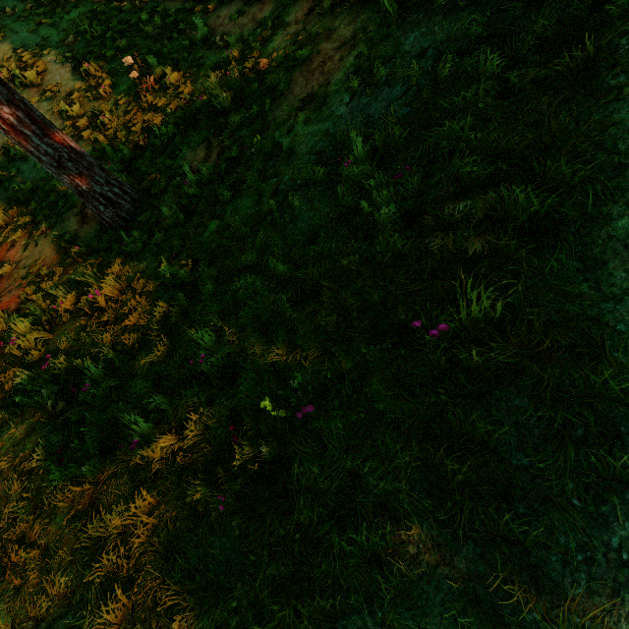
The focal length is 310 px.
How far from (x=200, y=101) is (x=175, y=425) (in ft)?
20.3

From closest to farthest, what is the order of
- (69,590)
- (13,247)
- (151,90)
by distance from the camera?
(69,590)
(13,247)
(151,90)

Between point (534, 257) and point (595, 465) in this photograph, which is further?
point (534, 257)

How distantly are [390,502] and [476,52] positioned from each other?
3395 millimetres

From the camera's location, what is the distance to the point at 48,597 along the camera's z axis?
2.56m

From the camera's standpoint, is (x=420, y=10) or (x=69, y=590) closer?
(x=69, y=590)

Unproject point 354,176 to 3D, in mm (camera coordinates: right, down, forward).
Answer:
(360, -1250, 2848)

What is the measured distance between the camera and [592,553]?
148 cm

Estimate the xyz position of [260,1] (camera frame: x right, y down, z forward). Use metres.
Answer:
(-1.19, -6.96, 7.00)

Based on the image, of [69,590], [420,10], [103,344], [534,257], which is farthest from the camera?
[103,344]

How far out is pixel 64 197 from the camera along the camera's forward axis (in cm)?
731

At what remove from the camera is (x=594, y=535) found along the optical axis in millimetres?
1507

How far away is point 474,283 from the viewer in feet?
6.93

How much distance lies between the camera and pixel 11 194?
25.9 ft

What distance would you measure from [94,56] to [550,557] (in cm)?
1347

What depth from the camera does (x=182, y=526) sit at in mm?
2480

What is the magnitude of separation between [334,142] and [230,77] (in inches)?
143

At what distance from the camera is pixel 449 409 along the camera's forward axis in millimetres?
1982

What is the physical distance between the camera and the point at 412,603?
1793 millimetres

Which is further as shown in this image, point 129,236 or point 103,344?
point 129,236

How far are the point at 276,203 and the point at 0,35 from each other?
1256cm

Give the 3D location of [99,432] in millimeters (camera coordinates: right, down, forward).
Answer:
(-2199, 1213, 3221)

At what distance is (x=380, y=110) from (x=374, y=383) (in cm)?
264
